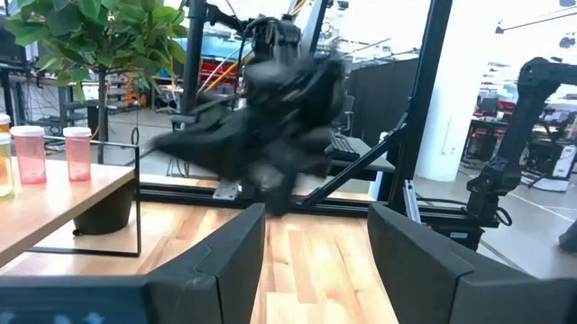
**Question:** Left or right of the claw is the wide white cap near x=4, y=136?
1. left
2. right
**Answer:** 1

**Question:** Is the yellow bottle near x=6, y=183 still farther away than 12 cm along the line the tool tip is pointing?
1. Yes
2. No
**Answer:** 1

**Question:** teleop check: sideways distance from claw to the yellow bottle near x=6, y=183?
1. left by 29.7 cm
2. right by 29.7 cm
**Answer:** 1

